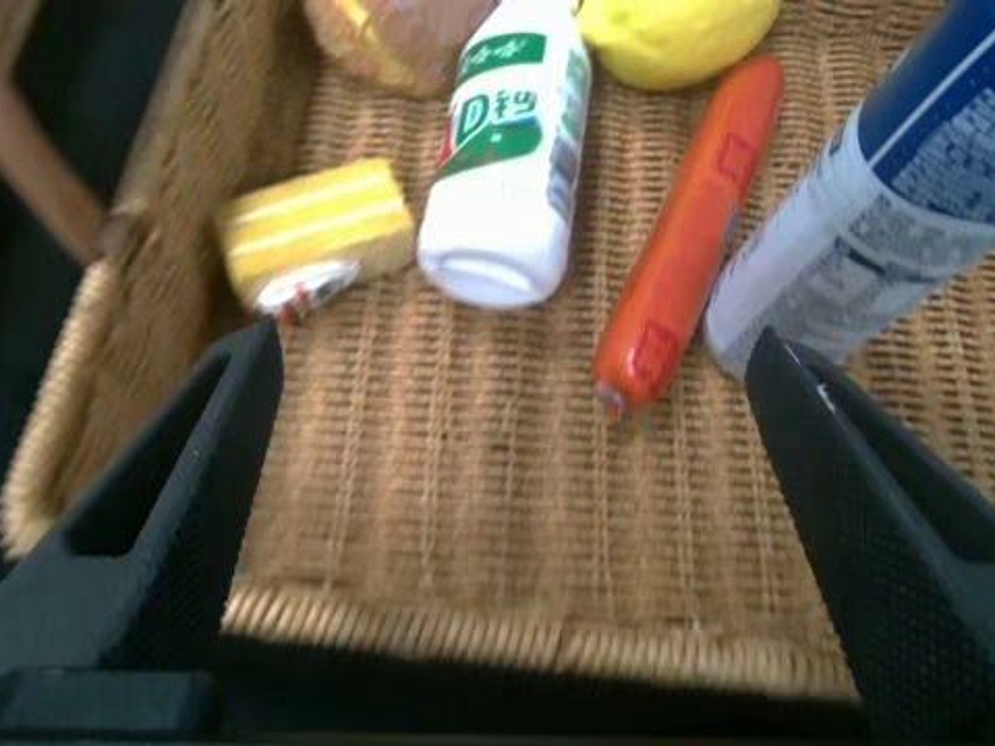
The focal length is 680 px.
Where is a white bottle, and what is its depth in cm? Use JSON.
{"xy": [506, 156], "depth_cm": 22.2}
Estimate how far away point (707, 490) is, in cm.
23.3
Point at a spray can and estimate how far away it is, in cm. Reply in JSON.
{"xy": [904, 197], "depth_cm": 15.5}
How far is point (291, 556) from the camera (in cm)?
21.5
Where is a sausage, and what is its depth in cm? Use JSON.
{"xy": [687, 226], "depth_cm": 23.7}
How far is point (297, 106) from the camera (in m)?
0.280
